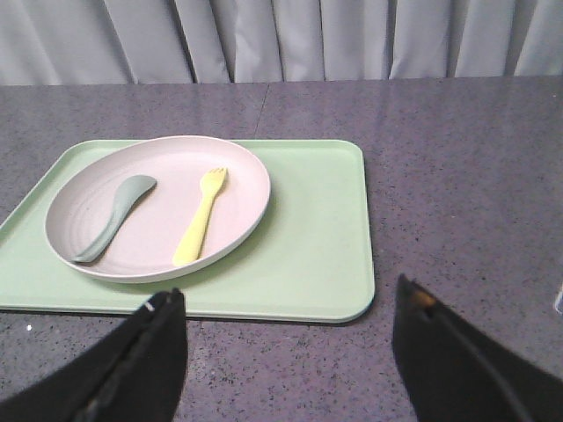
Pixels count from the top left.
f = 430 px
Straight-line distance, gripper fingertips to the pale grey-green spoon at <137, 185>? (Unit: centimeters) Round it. 40 centimeters
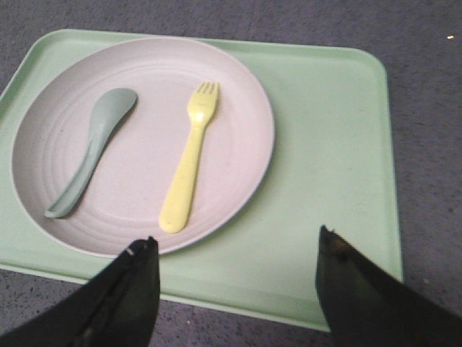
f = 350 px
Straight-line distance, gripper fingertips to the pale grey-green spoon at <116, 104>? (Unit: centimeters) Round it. 26 centimeters
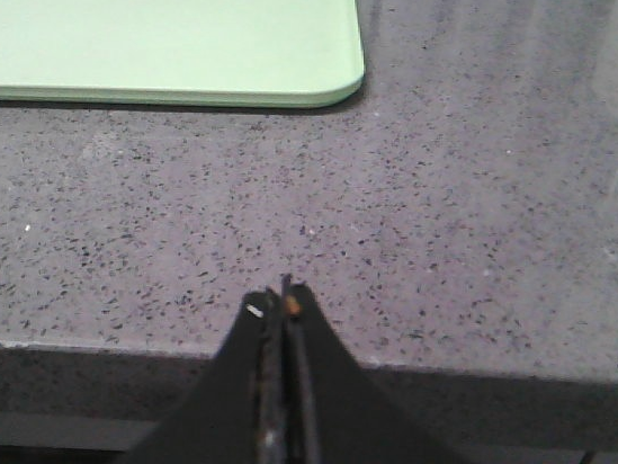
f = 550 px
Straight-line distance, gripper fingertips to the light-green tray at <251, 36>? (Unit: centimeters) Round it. 31 centimeters
